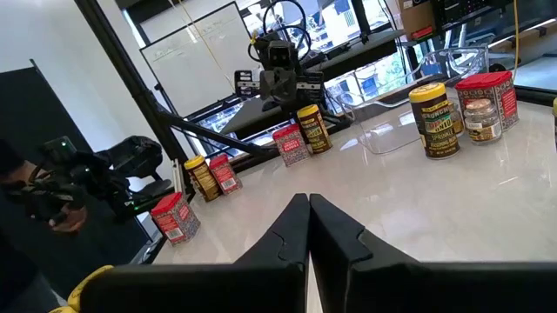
**Question:** Relative to my fingertips, how far to the side is the yellow-lidded round spice jar at column 432, row 105 (centimetres)?
**Answer:** 20.1 centimetres to the right

